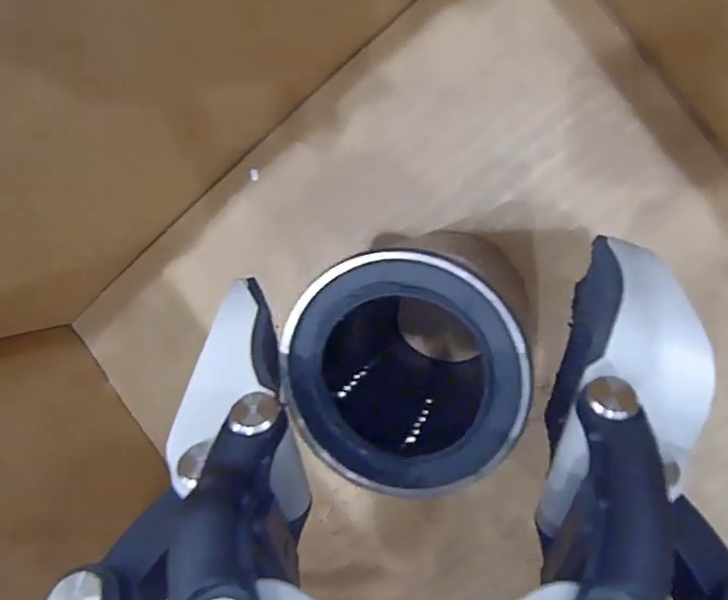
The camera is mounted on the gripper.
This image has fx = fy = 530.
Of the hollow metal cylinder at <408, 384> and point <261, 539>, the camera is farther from the hollow metal cylinder at <408, 384>.
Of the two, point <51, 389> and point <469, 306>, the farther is point <51, 389>.
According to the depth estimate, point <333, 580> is 193 mm from the camera.
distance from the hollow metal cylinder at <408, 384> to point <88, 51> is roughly 102 mm
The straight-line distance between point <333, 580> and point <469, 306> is 143 mm.
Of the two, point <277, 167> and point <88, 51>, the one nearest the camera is point <88, 51>.
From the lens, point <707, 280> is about 140 mm away.
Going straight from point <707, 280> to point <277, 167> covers 139 mm.
